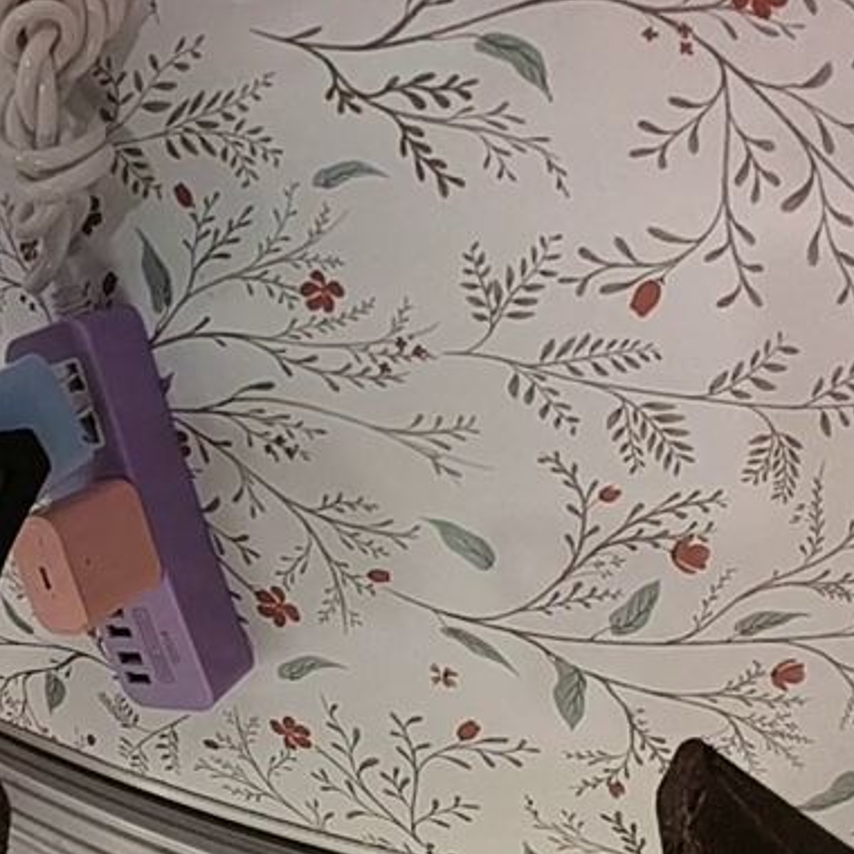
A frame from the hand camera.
distance, fingertips to the strip (millimeters):
196
the blue plug located at (30, 389) left-right offset from the fingertips (millimeters; count left as positive):
+95
the orange plug located at (88, 560) approach-axis distance ahead of gripper (millimeters):
134
the blue plug located at (30, 389) ahead of fingertips along the approach axis (millimeters):
152
the orange plug located at (88, 560) lateral offset from jaws (millimeters; count left as positive):
+77
